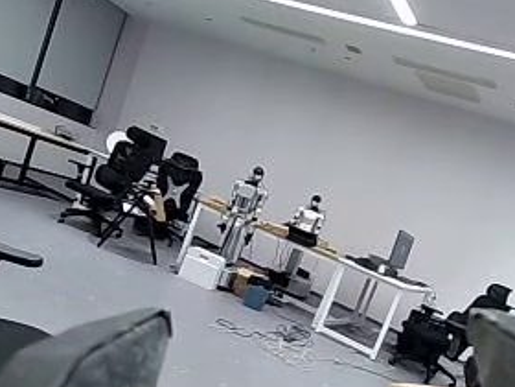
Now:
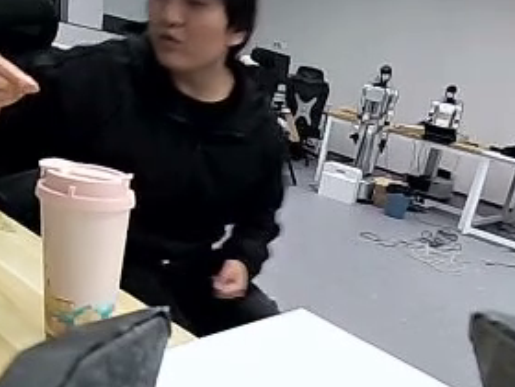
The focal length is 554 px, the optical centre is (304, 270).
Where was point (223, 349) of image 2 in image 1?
out of view
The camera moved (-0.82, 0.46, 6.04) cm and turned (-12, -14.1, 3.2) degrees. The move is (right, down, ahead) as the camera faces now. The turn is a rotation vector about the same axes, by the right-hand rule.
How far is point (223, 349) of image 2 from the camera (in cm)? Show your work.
Same point in image 1: out of view, so can't triangulate
Depth: about 55.3 cm
